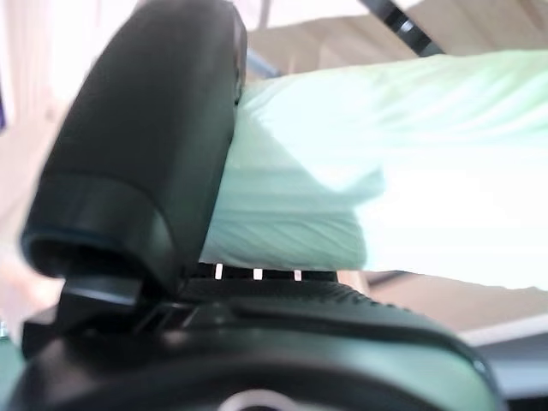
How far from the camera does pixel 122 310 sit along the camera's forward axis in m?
0.048

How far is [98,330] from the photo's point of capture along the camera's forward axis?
0.050 metres

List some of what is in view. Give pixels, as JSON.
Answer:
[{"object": "cabbage", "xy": [411, 154]}]
